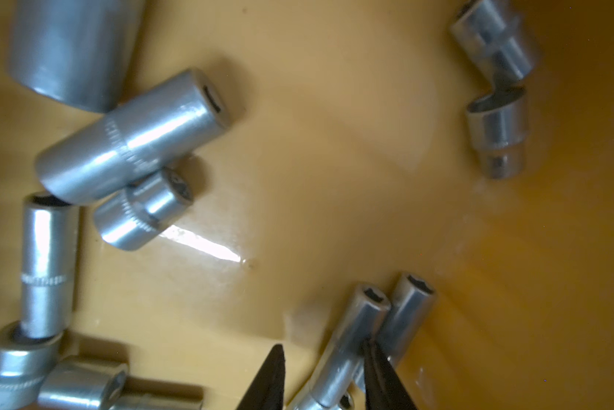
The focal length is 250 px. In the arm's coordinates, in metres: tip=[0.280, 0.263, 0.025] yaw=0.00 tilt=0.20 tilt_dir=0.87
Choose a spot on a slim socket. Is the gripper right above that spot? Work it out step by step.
Slim socket: pixel (352, 338)
Where the gripper would land: (331, 358)
Error right in the picture: about 0.008 m
Error up in the picture: about 0.010 m
Picture right, in the arm's axes = (cos(yaw), sin(yaw)) = (cos(0.00), sin(0.00)) = (1.000, 0.000)
Picture up, in the arm's axes = (-sin(yaw), cos(yaw)) = (0.000, 1.000)
Move = error right * picture right + error up * picture up = 0.008 * (1.000, 0.000) + 0.010 * (0.000, 1.000) = (0.008, 0.010) m
Target = tip + move = (0.280, 0.263) + (0.008, 0.010) = (0.288, 0.273) m
Distance to move = sqrt(0.008^2 + 0.010^2) = 0.013 m
Lined up (within 0.02 m)? 0.013 < 0.02, so yes
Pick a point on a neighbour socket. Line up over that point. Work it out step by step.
Neighbour socket: pixel (407, 307)
Where the gripper would land: (331, 358)
Error right in the picture: about 0.028 m
Error up in the picture: about 0.020 m
Picture right, in the arm's axes = (cos(yaw), sin(yaw)) = (cos(0.00), sin(0.00)) = (1.000, 0.000)
Picture up, in the arm's axes = (-sin(yaw), cos(yaw)) = (0.000, 1.000)
Move = error right * picture right + error up * picture up = 0.028 * (1.000, 0.000) + 0.020 * (0.000, 1.000) = (0.028, 0.020) m
Target = tip + move = (0.280, 0.263) + (0.028, 0.020) = (0.308, 0.283) m
Distance to move = sqrt(0.028^2 + 0.020^2) = 0.034 m
Lined up already (within 0.02 m)? 0.034 >= 0.02, so no
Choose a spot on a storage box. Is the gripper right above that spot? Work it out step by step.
Storage box: pixel (329, 153)
Where the gripper would land: (331, 358)
Error right in the picture: about 0.001 m
Error up in the picture: about 0.071 m
Picture right, in the arm's axes = (cos(yaw), sin(yaw)) = (cos(0.00), sin(0.00)) = (1.000, 0.000)
Picture up, in the arm's axes = (-sin(yaw), cos(yaw)) = (0.000, 1.000)
Move = error right * picture right + error up * picture up = 0.001 * (1.000, 0.000) + 0.071 * (0.000, 1.000) = (0.001, 0.071) m
Target = tip + move = (0.280, 0.263) + (0.001, 0.071) = (0.281, 0.334) m
Distance to move = sqrt(0.001^2 + 0.071^2) = 0.071 m
Lined up (within 0.02 m)? 0.071 >= 0.02, so no
